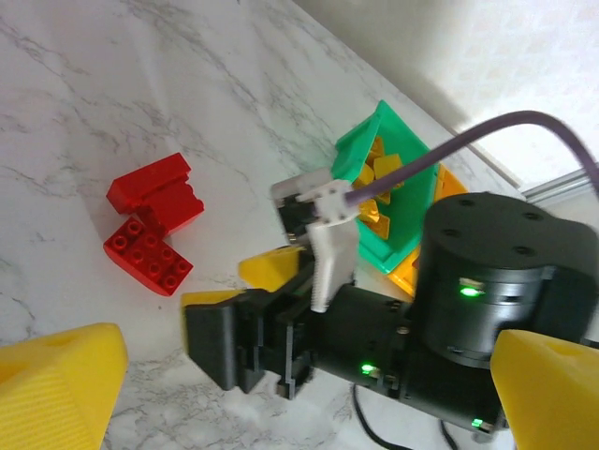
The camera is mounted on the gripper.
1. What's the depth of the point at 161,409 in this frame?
about 10.6 inches
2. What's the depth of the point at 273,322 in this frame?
about 8.0 inches
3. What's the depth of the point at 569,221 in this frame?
about 5.9 inches
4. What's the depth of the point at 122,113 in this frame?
about 13.1 inches
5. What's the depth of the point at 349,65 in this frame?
about 23.6 inches
